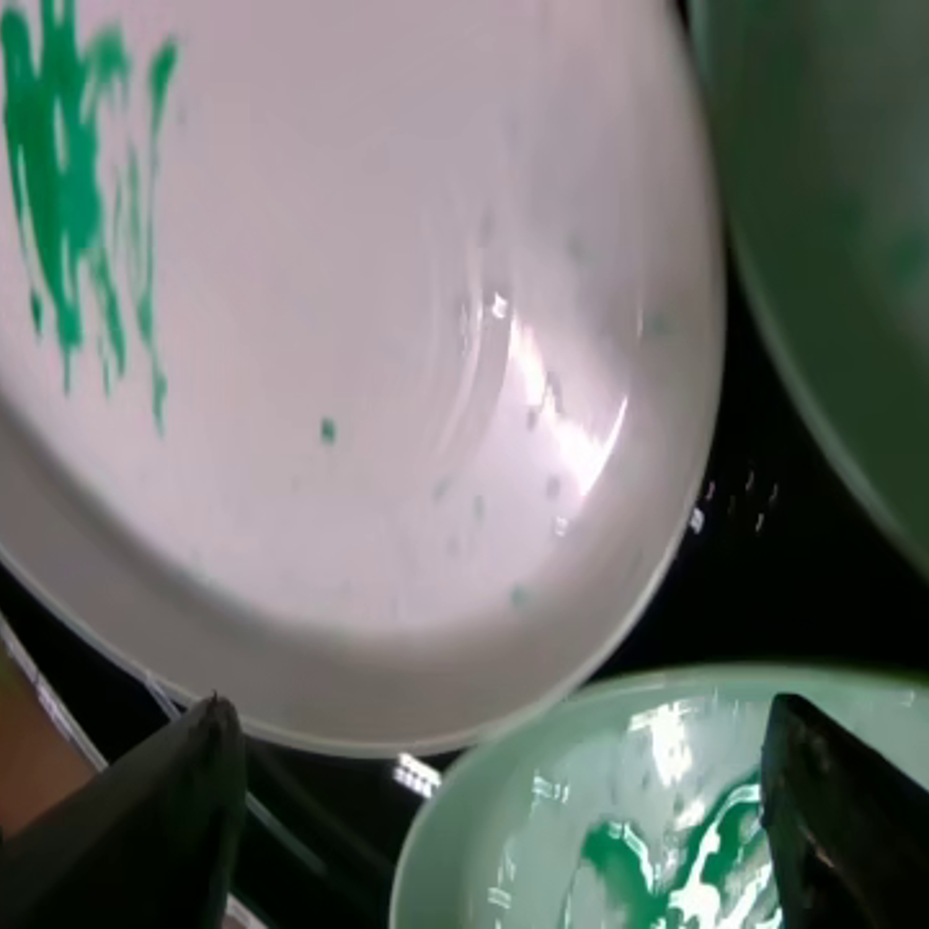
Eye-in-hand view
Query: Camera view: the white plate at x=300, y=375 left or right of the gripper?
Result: Left.
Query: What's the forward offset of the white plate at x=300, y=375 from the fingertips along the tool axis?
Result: About 2.8 inches.
